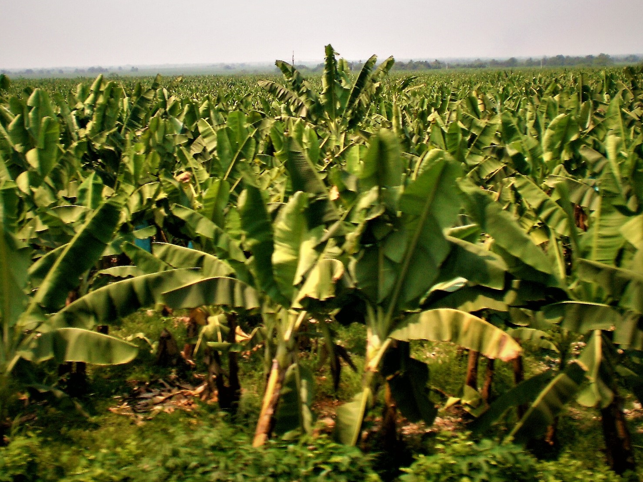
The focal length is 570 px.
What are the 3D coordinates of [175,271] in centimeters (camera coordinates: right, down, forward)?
(-124, 26, 489)

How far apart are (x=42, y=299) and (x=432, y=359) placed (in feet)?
15.5

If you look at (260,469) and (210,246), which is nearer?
(260,469)

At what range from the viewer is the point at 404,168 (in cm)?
641

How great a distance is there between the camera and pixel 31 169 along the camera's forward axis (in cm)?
743

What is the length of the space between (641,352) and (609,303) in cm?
56

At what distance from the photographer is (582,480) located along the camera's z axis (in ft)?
14.1

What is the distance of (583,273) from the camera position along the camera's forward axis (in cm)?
439

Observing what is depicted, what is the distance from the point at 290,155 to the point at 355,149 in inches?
55.6

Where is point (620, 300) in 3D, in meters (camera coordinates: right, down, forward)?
(2.20, 0.44, 4.24)

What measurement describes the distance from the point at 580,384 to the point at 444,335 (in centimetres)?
111

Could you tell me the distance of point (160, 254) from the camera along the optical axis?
5453 millimetres

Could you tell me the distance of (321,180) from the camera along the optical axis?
16.9 ft

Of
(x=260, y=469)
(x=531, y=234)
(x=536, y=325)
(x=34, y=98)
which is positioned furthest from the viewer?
(x=34, y=98)

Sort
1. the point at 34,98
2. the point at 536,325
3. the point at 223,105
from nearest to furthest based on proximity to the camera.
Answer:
the point at 536,325
the point at 34,98
the point at 223,105

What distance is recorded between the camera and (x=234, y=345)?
18.5 ft

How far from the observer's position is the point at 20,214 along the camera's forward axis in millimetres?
6783

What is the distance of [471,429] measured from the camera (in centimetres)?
477

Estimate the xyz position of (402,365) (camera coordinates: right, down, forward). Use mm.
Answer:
(676, 1047, 4821)

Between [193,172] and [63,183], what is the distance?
190cm

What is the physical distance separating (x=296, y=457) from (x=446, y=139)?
473 centimetres

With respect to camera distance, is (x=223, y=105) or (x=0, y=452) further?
(x=223, y=105)
